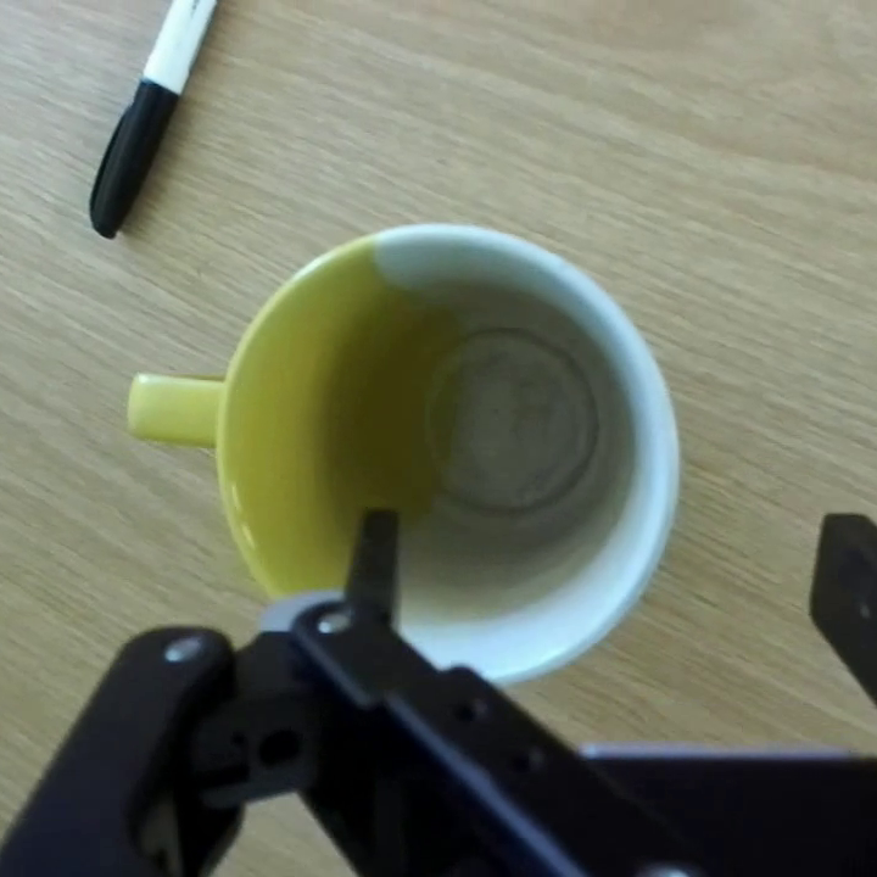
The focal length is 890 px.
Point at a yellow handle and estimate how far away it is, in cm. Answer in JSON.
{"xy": [172, 403], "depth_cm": 21.8}
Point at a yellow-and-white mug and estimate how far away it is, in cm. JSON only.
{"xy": [442, 391], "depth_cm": 28.5}
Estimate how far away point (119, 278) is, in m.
0.314
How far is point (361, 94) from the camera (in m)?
0.288
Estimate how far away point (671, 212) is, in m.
0.271
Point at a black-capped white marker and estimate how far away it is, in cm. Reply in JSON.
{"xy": [144, 119], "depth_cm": 29.3}
